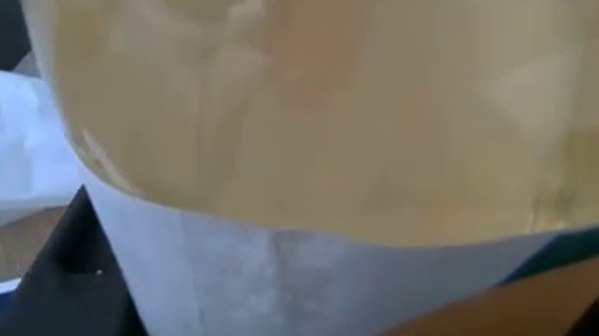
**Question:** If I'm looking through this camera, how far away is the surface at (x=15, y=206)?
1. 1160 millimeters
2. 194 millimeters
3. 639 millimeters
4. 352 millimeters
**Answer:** 2. 194 millimeters

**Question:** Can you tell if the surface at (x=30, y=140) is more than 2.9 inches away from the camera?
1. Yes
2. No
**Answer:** 1. Yes

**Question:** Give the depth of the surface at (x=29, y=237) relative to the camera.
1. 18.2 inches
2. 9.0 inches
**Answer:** 2. 9.0 inches

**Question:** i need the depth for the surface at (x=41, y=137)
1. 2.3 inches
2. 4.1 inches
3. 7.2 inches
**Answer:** 3. 7.2 inches

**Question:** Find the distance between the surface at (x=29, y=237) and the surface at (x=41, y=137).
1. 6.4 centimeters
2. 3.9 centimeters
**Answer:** 1. 6.4 centimeters

